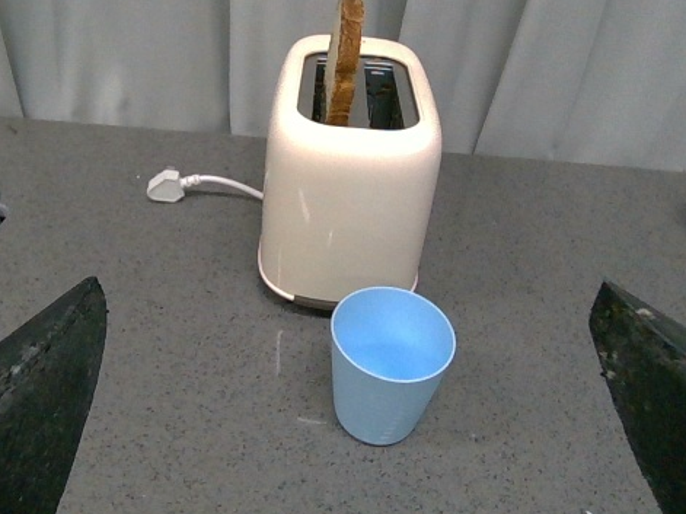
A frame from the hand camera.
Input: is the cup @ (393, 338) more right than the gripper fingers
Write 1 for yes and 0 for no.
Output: 1
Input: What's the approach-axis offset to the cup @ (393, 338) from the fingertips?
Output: 22.6 centimeters
